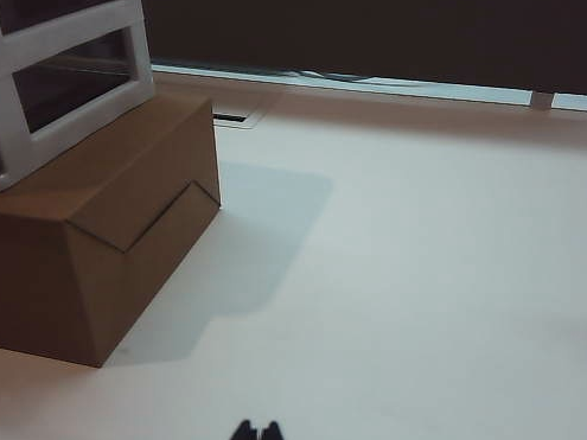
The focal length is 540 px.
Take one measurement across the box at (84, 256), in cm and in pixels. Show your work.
True size ≈ 10.1 cm
Opposite edges: (46, 166), (120, 341)
Size in pixels = √((120 - 46)² + (341 - 166)²) = 190 px
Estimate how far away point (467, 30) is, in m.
0.58
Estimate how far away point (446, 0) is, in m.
0.57
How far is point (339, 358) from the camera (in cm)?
29.2
